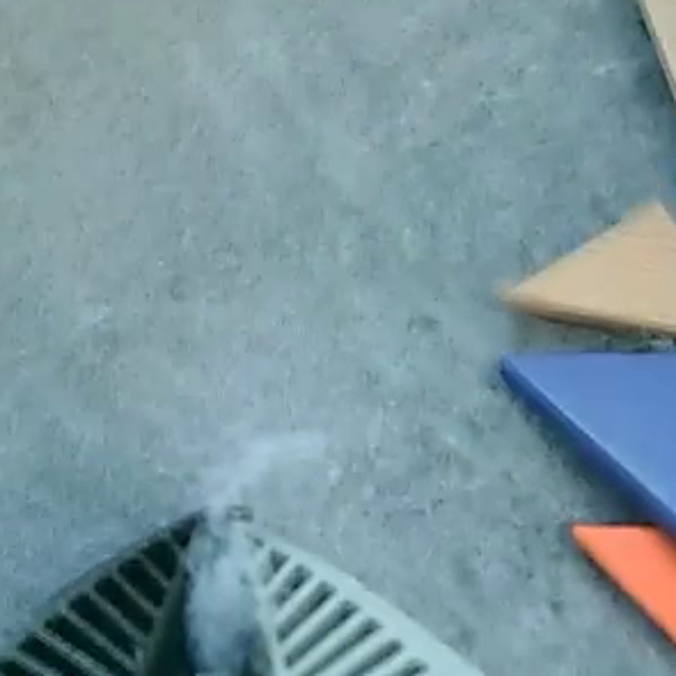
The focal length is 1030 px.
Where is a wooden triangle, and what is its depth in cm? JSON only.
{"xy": [638, 278], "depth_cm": 18.9}
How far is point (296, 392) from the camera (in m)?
0.224
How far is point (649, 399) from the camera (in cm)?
17.9
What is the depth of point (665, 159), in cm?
20.4
